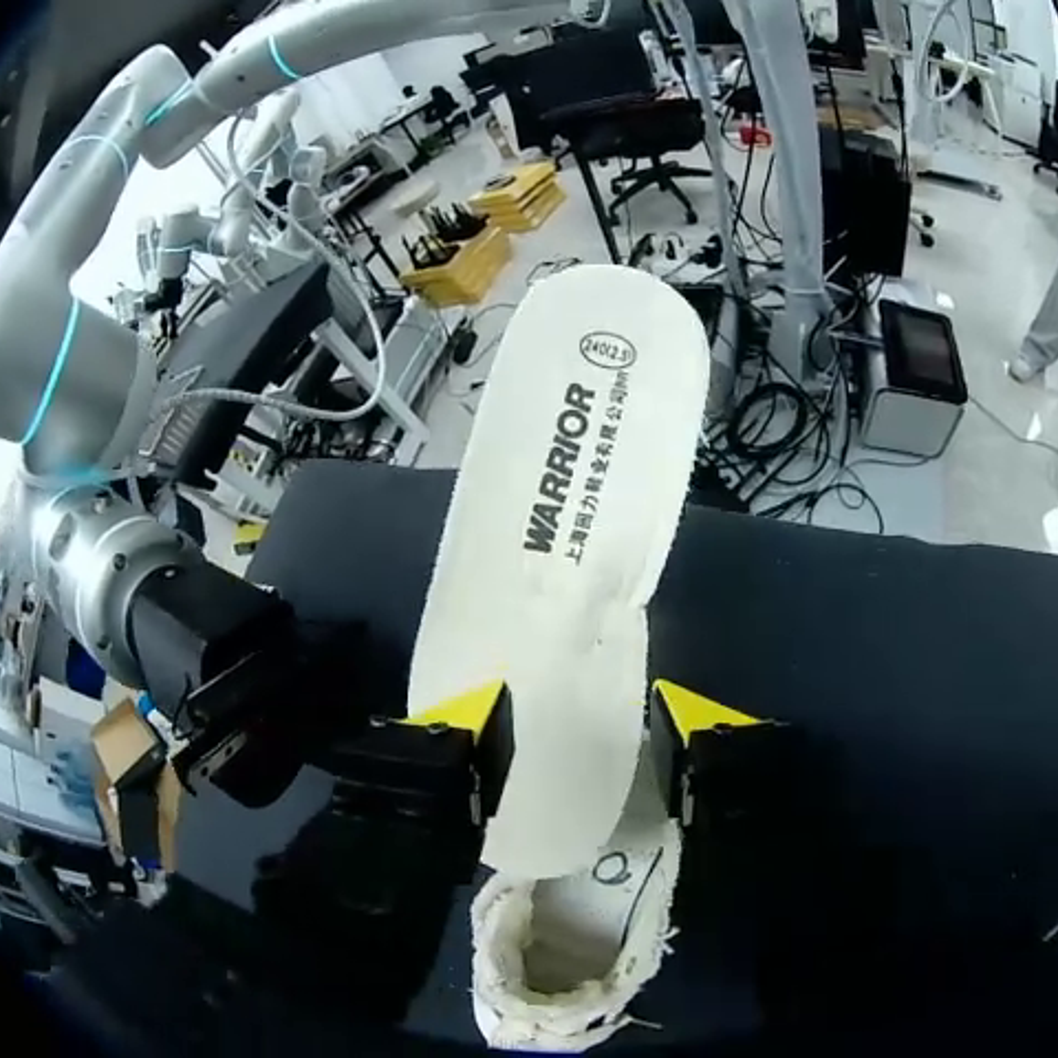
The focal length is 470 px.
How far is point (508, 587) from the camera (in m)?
0.142
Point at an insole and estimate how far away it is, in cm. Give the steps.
Location: (576, 463)
Endpoints: (440, 548), (655, 588)
Apparent span = sqrt((655 - 440)**2 + (588 - 548)**2) = 219 px
True span ~ 6.8 cm
Distance = focal length * true span / apparent span = 470 * 6.8 / 219 = 14.6 cm
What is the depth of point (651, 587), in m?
0.140
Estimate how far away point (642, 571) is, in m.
0.139
